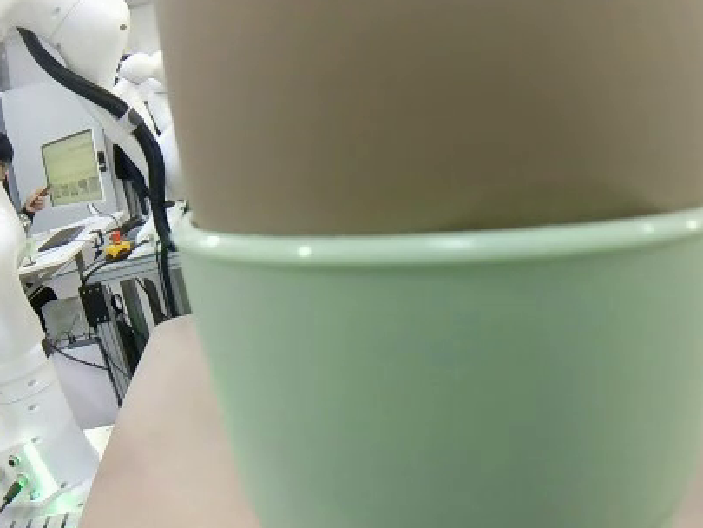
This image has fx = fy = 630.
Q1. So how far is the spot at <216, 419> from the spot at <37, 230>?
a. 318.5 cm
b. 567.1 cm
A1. a

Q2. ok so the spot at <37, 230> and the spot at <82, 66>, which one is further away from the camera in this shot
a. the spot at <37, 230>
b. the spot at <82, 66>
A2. a

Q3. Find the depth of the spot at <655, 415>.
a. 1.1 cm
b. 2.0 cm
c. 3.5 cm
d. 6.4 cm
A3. d

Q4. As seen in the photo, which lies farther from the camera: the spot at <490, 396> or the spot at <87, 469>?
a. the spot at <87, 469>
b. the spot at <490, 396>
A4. a

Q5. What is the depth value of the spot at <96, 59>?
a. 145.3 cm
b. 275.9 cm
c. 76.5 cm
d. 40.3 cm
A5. c

